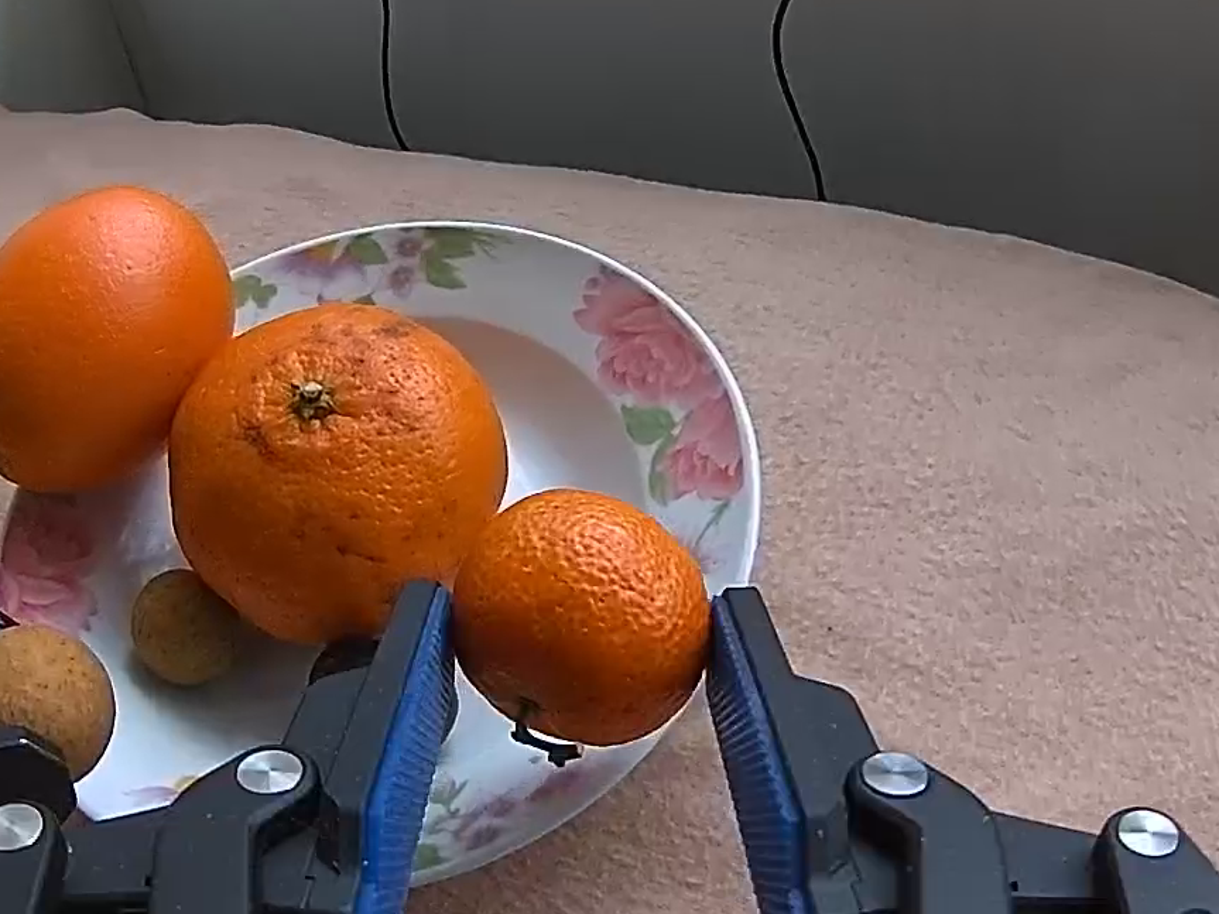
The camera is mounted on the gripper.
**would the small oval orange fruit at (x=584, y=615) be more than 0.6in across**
yep

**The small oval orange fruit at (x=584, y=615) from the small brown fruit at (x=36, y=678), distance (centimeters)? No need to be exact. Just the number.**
8

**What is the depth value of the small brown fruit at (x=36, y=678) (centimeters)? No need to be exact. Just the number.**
11

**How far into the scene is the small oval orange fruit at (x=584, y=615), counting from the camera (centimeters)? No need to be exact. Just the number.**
11

